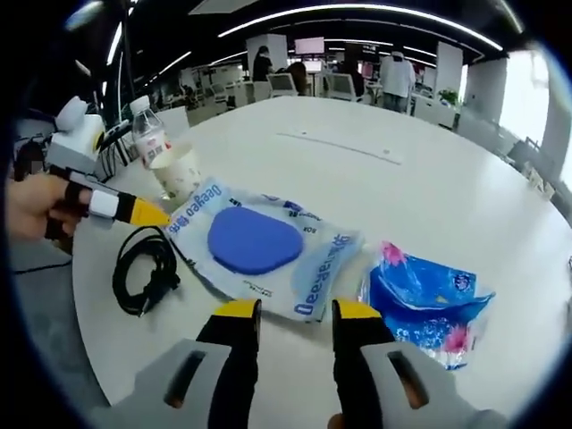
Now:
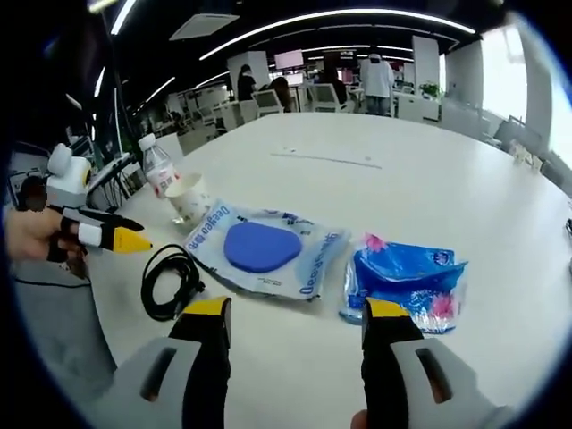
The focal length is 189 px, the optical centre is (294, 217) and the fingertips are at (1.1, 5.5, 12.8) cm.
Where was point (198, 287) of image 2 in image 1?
[172, 282]
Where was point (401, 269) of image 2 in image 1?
[421, 293]
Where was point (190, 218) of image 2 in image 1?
[175, 196]
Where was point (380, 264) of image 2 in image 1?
[398, 285]
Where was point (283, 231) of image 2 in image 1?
[283, 224]
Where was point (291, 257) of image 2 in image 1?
[289, 260]
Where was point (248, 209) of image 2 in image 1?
[244, 192]
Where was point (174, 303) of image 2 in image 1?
[144, 296]
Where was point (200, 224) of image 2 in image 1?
[186, 204]
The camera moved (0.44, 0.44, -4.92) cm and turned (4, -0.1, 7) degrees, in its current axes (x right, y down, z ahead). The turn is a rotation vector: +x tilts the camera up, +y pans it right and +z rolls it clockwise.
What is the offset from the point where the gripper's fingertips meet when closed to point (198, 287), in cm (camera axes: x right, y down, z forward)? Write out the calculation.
Match in image 1: (172, 282)
Lens distortion: too large to triangulate
Depth by eye ~ 19.1 cm
Right of the camera ~ -11.4 cm
Down from the camera ~ 8.3 cm
From the fingertips = (right, down, depth) - fingertips = (-11.4, 8.3, 19.1) - (1.1, 5.5, 12.8) = (-12.5, 2.8, 6.3) cm
Between the fingers? no
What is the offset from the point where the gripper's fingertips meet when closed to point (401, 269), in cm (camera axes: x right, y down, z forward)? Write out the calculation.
Match in image 1: (421, 293)
Lens distortion: too large to triangulate
Depth by eye ~ 17.4 cm
Right of the camera ~ 11.5 cm
Down from the camera ~ 5.6 cm
From the fingertips = (right, down, depth) - fingertips = (11.5, 5.6, 17.4) - (1.1, 5.5, 12.8) = (10.4, 0.1, 4.6) cm
Between the fingers? no
